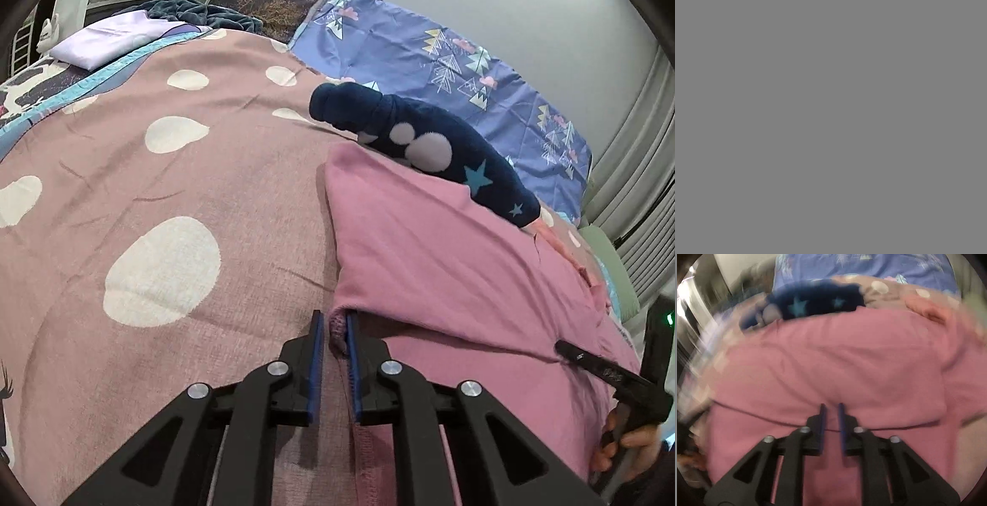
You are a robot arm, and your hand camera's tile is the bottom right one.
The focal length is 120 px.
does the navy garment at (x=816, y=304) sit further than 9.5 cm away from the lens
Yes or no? yes
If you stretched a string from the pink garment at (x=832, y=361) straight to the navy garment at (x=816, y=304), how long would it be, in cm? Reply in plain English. It comes to 17.5 cm.
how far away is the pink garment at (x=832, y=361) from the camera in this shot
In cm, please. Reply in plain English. About 14.1 cm from the camera.
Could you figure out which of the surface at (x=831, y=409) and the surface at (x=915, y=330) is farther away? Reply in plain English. The surface at (x=915, y=330) lies farther out.
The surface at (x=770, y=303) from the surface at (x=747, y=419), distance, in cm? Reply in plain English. Estimated: 29.3 cm.
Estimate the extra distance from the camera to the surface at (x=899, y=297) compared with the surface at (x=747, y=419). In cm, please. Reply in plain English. It's 19.9 cm farther away.
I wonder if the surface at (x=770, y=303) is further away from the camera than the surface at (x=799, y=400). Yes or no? yes
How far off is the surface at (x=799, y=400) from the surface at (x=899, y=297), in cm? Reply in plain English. About 48.1 cm.
